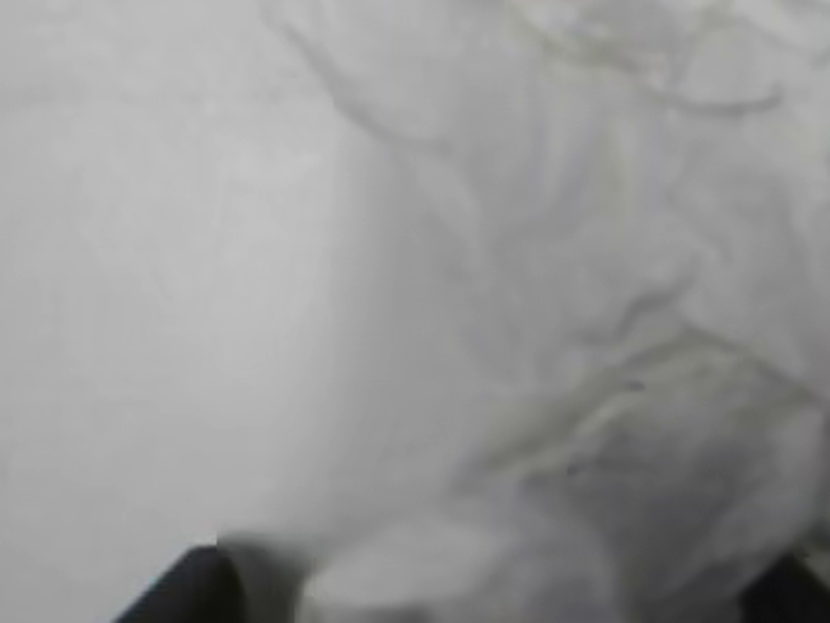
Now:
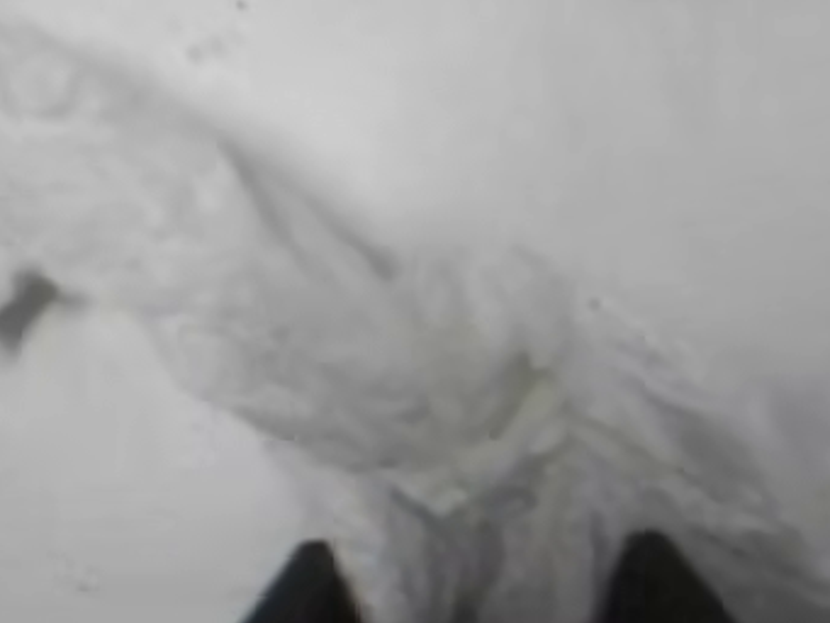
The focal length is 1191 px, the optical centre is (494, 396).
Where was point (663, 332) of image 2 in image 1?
out of view
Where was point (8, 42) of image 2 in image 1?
out of view
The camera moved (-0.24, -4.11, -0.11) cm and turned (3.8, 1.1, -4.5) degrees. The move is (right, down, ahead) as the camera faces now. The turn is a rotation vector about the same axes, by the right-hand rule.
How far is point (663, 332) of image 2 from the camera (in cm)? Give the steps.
Match in image 1: out of view, so can't triangulate
Depth by eye: about 11.2 cm
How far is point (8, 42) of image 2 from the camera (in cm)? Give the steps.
Match in image 1: out of view, so can't triangulate
Depth by eye: about 10.8 cm
